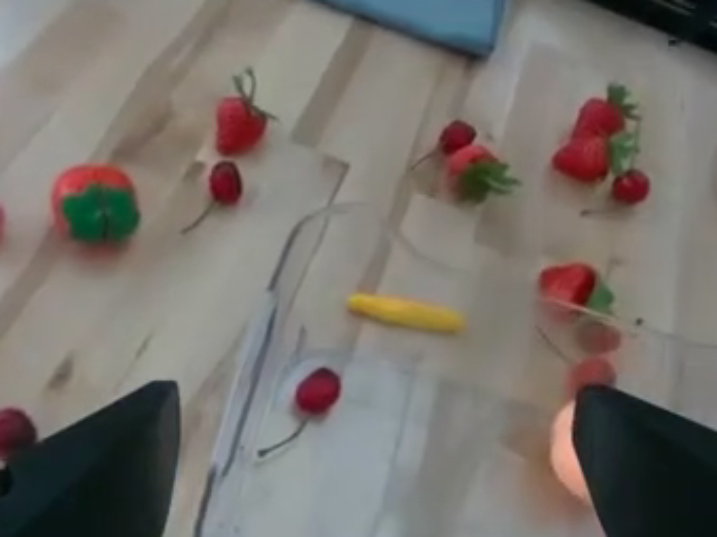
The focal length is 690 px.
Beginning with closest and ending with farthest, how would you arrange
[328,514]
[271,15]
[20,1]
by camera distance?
1. [328,514]
2. [20,1]
3. [271,15]

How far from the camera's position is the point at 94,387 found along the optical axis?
32.3 cm

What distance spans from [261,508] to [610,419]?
24.6 cm

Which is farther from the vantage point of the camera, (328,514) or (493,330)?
(493,330)

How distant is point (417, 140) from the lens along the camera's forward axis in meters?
0.466

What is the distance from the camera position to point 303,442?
33.4 cm

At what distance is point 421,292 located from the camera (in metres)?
0.399

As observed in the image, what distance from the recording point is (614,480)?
9.6 centimetres

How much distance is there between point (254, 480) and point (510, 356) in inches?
6.35

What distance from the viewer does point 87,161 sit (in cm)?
39.3

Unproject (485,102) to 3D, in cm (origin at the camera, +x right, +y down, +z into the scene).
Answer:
(9.0, -11.9, 50.3)

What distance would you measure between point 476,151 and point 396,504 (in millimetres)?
224

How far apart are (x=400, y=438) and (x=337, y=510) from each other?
1.97 inches

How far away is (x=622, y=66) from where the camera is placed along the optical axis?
1.858 feet

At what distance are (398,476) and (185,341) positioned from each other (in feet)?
0.419

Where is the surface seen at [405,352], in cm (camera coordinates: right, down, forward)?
(2.5, 4.6, 37.6)

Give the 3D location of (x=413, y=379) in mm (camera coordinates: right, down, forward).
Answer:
(29, 60, 368)

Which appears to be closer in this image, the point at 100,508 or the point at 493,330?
the point at 100,508

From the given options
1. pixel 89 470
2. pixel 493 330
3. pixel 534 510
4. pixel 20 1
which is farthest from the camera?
pixel 20 1

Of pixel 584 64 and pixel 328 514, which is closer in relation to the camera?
pixel 328 514

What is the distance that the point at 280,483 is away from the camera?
321 mm

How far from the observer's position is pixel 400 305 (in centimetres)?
38.1

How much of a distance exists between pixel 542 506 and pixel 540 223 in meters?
0.185
